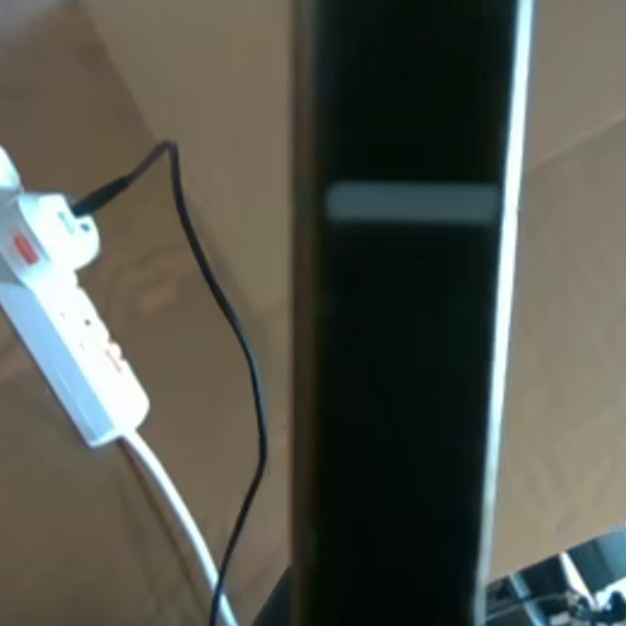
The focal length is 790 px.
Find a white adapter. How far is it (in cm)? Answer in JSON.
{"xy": [30, 244], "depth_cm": 43.9}
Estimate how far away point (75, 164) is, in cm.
65.2
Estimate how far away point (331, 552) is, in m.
0.054
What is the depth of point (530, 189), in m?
0.824
